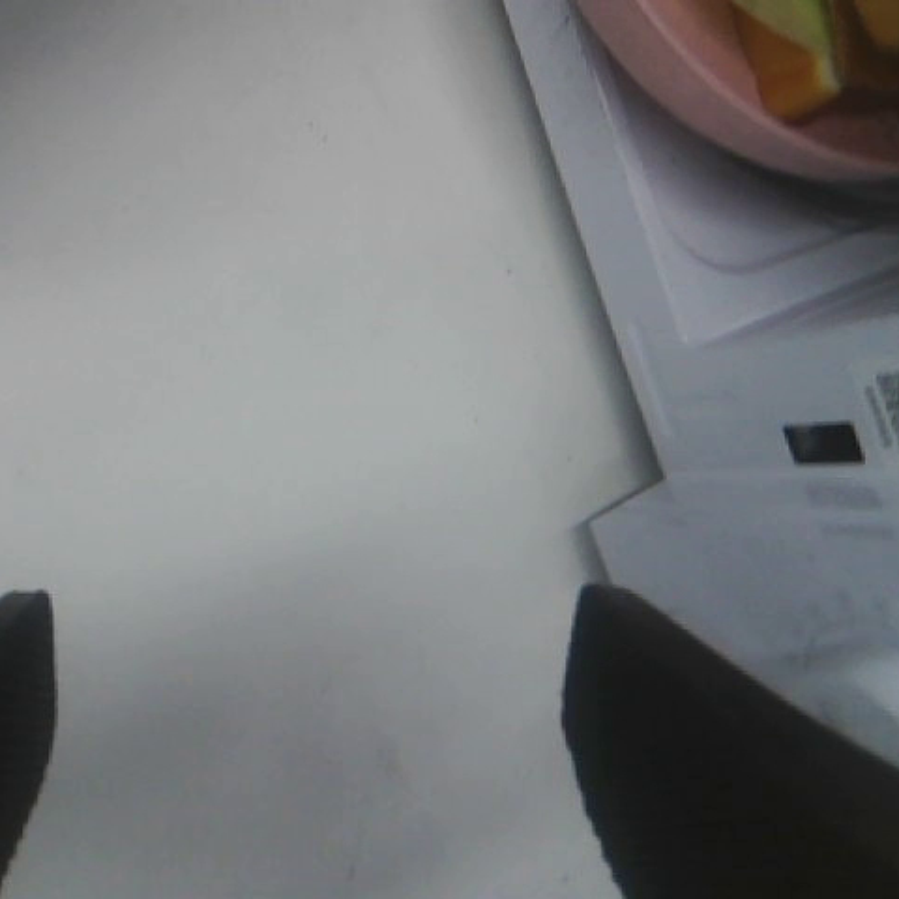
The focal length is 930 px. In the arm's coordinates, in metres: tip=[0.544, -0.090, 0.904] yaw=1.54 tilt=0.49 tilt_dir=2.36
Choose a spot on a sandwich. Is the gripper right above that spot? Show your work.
Sandwich: at (789, 57)
Going straight down, the gripper lands at: (106, 516)
Gap right in the picture ~ 0.194 m
Gap up in the picture ~ 0.139 m
Picture right, in the arm's axes = (cos(yaw), sin(yaw)) = (cos(1.54), sin(1.54)) = (0.031, 1.000)
Picture up, in the arm's axes = (-sin(yaw), cos(yaw)) = (-1.000, 0.031)
Move = gap right * picture right + gap up * picture up = 0.194 * (0.031, 1.000) + 0.139 * (-1.000, 0.031) = (-0.133, 0.198) m
New position = tip + move = (0.544, -0.090) + (-0.133, 0.198) = (0.411, 0.108) m
Distance to move = sqrt((-0.133)**2 + 0.198**2) = 0.239 m
Lined up (within 0.02 m)? 0.239 >= 0.02, so no
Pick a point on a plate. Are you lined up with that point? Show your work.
Plate: at (727, 94)
Going straight down, the gripper lands at: (106, 516)
Gap right in the picture ~ 0.150 m
Gap up in the picture ~ 0.116 m
Picture right, in the arm's axes = (cos(yaw), sin(yaw)) = (cos(1.54), sin(1.54)) = (0.031, 1.000)
Picture up, in the arm's axes = (-sin(yaw), cos(yaw)) = (-1.000, 0.031)
Move = gap right * picture right + gap up * picture up = 0.150 * (0.031, 1.000) + 0.116 * (-1.000, 0.031) = (-0.111, 0.154) m
New position = tip + move = (0.544, -0.090) + (-0.111, 0.154) = (0.433, 0.064) m
Distance to move = sqrt((-0.111)**2 + 0.154**2) = 0.190 m
Lined up (within 0.02 m)? 0.190 >= 0.02, so no
